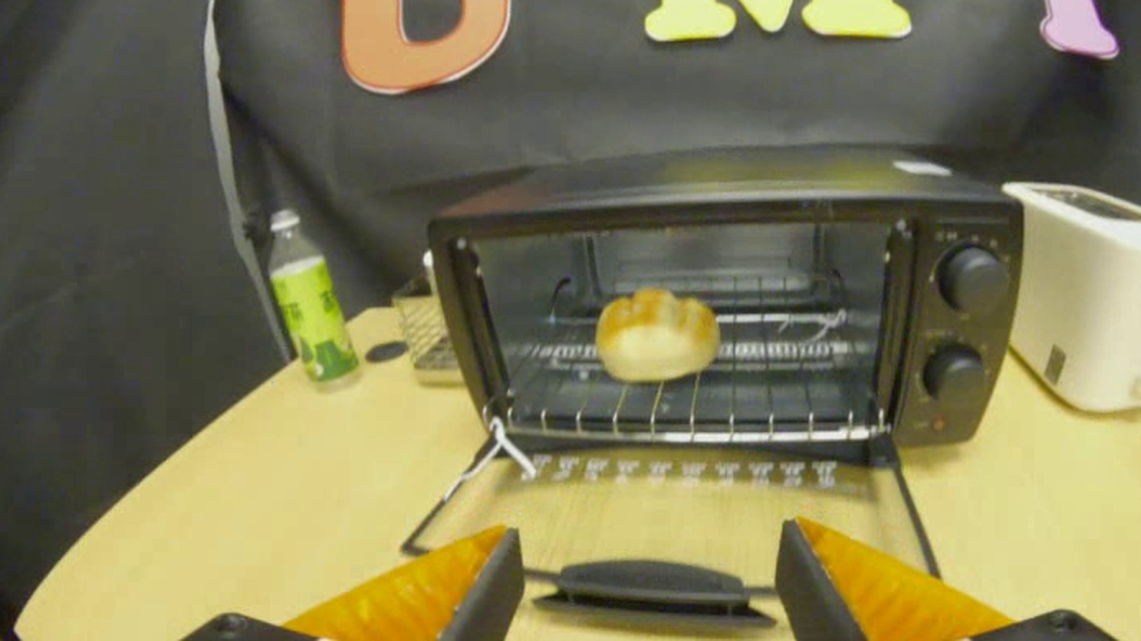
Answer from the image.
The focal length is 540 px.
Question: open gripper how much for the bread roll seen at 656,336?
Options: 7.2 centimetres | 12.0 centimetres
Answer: 7.2 centimetres

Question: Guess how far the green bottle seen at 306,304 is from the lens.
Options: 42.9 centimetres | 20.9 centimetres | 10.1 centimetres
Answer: 42.9 centimetres

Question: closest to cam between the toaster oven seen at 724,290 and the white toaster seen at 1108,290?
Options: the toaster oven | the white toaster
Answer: the white toaster

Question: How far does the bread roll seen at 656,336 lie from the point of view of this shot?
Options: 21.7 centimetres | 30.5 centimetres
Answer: 30.5 centimetres

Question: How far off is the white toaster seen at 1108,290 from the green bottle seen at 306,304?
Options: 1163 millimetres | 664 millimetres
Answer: 664 millimetres

